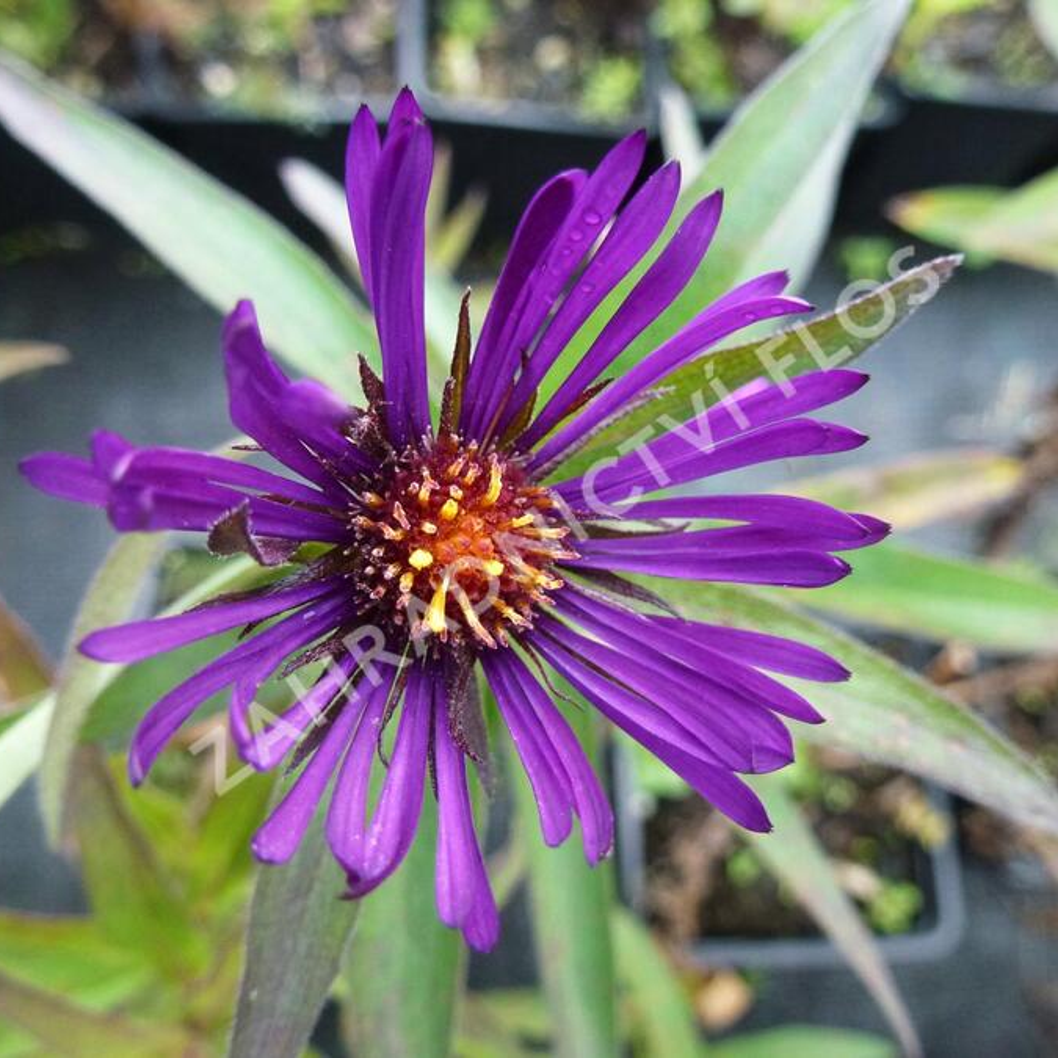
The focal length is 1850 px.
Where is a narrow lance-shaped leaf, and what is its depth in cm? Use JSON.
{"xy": [897, 717], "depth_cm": 10.4}
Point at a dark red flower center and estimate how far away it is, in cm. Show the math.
Position in the image: (455, 544)
Opposite edges: (351, 519), (572, 555)
Size in pixels = √((572 − 351)² + (555 − 519)²) = 224 px
Real size ≈ 1.3 cm
Distance from the camera = focal length × real size / size in pixels = 1850 × 1.3 / 224 = 10.7 cm
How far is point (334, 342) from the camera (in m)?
0.113
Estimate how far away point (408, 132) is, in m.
0.084
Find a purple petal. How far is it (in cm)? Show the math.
Position in the image: (402, 267)
Opposite edges: (402, 94), (402, 442)
Size in pixels = 442 − 94 = 348 px
Real size ≈ 1.7 cm
Distance from the camera = focal length × real size / size in pixels = 1850 × 1.7 / 348 = 9.0 cm
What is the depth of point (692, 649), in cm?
9.4
